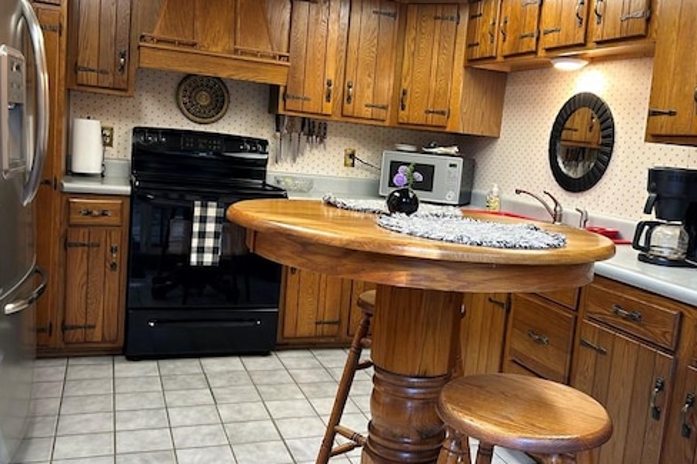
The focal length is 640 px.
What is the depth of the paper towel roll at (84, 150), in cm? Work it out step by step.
Edge pixels: (87, 118), (86, 175)
True size ≈ 31.9 cm
Size in pixels = √((87 - 86)² + (175 - 118)²) = 57 px
Depth = focal length · true size / size in pixels = 640 · 31.9 / 57 = 358.2 cm
